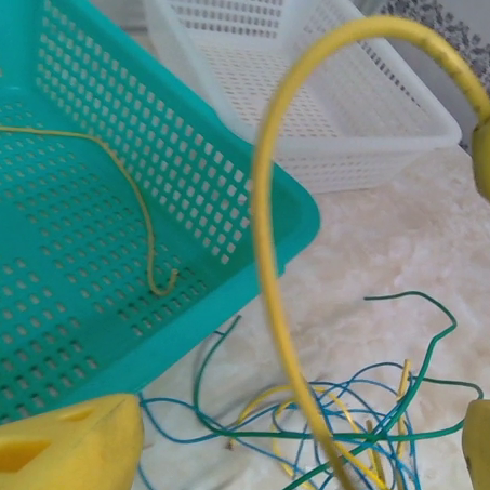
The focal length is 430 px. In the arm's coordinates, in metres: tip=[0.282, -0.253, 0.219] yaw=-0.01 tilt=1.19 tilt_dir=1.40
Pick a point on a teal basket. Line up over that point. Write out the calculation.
Teal basket: at (65, 325)
Going straight down, the gripper lands: below the picture
Offset right in the picture ≈ -0.094 m
Offset up in the picture ≈ 0.116 m
Picture right, in the arm's axes = (cos(yaw), sin(yaw)) = (cos(-0.01), sin(-0.01)) = (1.000, -0.010)
Picture up, in the arm's axes = (-sin(yaw), cos(yaw)) = (0.010, 1.000)
Move = offset right × picture right + offset up × picture up = -0.094 × (1.000, -0.010) + 0.116 × (0.010, 1.000) = (-0.093, 0.117) m
New position = tip + move = (0.282, -0.253) + (-0.093, 0.117) = (0.189, -0.136) m
Length of the move = √((-0.093)² + 0.117²) = 0.149 m
Lined up before moving (within 0.02 m)? 0.149 ≥ 0.02, so no
